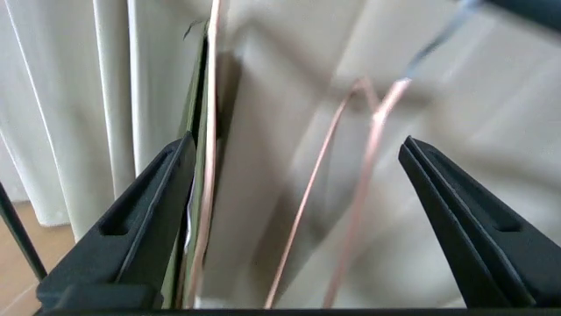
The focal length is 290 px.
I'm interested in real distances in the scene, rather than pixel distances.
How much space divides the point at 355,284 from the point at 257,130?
0.441 meters

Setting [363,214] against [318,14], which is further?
[363,214]

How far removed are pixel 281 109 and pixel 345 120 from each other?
95mm

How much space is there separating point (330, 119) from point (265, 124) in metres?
0.105

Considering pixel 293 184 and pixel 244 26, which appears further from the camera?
pixel 293 184

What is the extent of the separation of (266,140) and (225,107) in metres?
0.085

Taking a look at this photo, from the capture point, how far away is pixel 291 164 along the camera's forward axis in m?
0.487

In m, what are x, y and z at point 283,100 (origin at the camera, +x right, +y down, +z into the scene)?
(0.006, -0.085, 0.417)

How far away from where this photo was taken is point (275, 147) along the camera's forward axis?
47.5 cm

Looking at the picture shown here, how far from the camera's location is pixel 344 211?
1.706 feet

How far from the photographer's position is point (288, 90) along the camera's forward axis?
0.404 metres

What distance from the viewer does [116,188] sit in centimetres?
67.5

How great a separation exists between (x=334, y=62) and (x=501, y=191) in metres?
0.285

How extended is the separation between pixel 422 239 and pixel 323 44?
1.202ft

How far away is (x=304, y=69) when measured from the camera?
0.376m

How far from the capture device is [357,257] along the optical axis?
1.956ft

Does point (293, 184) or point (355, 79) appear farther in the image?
point (293, 184)

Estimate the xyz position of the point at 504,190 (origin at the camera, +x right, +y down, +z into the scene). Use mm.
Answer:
(300, 42, 376)

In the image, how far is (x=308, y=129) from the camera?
43.4 centimetres

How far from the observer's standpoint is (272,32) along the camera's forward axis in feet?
1.165

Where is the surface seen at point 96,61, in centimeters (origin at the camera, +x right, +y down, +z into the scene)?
(-29.6, -15.8, 45.3)
